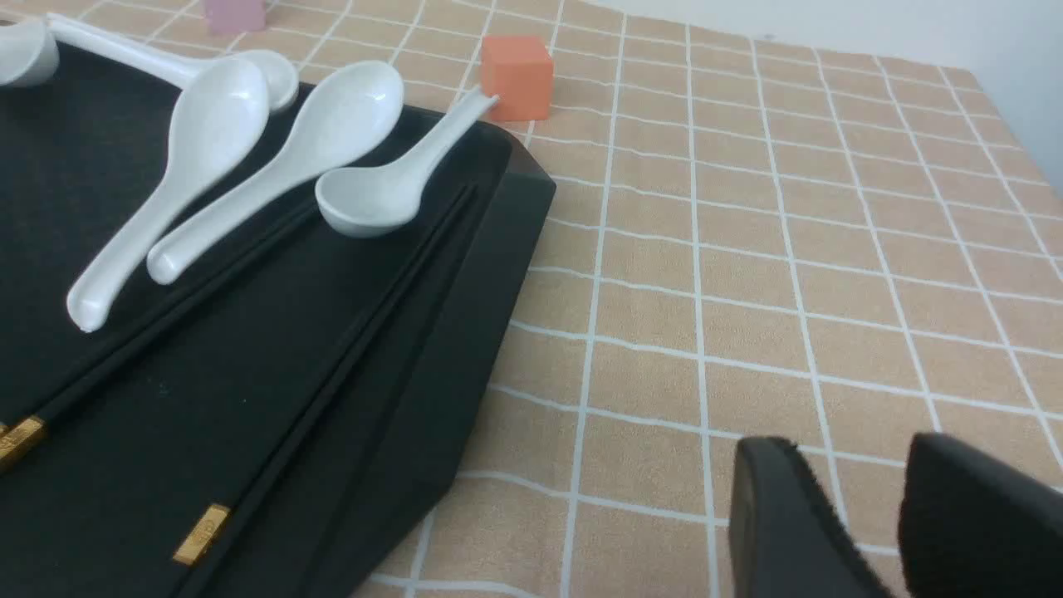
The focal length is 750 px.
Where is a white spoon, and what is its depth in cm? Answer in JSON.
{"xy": [222, 105], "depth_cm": 37.6}
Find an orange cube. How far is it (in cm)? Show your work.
Pixel: (515, 56)
Endpoints: (517, 36), (517, 120)
Size in pixels = 120 − 36 = 84 px
Actual size ≈ 4.7 cm
Distance = focal length × actual size / size in pixels = 750 × 4.7 / 84 = 42.0 cm
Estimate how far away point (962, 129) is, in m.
0.490
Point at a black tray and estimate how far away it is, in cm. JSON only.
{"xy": [168, 445], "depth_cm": 26.3}
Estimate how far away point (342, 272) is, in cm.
33.0
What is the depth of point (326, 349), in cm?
29.9
